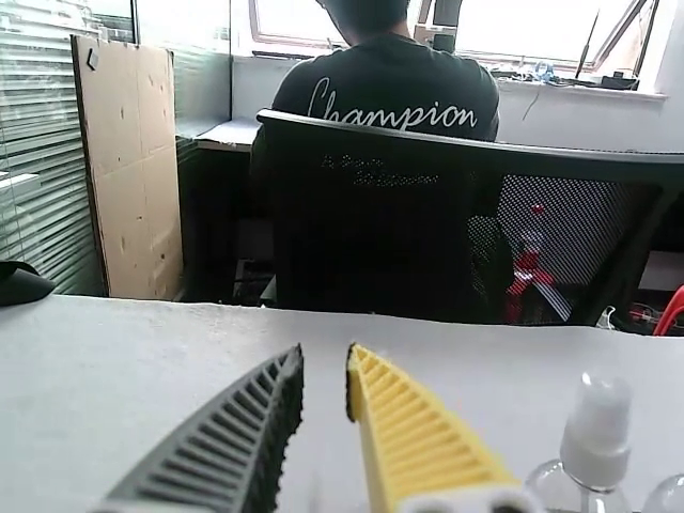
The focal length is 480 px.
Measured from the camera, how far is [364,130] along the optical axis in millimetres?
459

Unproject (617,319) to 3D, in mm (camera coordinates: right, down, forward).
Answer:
(1233, 279, 2183)

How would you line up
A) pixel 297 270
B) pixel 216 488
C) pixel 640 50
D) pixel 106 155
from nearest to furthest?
pixel 216 488 → pixel 297 270 → pixel 106 155 → pixel 640 50

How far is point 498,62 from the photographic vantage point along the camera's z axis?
2571 millimetres

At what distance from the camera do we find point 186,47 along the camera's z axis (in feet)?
5.247

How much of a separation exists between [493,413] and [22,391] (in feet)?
1.178

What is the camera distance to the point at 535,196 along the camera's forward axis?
19.58 inches

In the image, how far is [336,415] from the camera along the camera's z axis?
36.2 centimetres

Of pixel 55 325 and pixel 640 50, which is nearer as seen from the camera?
pixel 55 325

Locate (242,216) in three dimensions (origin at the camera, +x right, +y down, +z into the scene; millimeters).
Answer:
(-444, -178, 2101)

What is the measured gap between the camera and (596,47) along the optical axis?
8.280 ft

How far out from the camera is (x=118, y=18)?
1.084 meters

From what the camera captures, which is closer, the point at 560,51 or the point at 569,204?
the point at 569,204

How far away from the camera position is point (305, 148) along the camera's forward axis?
49.8 centimetres

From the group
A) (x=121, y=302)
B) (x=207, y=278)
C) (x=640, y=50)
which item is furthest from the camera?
(x=640, y=50)

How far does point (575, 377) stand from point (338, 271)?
28.9 cm

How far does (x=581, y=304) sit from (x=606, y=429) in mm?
540

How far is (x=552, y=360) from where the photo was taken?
0.451 metres

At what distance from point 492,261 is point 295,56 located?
1.916 m

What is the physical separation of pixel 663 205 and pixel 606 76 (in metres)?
2.337

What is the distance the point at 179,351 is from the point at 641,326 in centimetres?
225.8

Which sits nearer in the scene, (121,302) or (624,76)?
(121,302)

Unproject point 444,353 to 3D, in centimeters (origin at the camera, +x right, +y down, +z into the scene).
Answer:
(9.4, 9.0, 45.1)
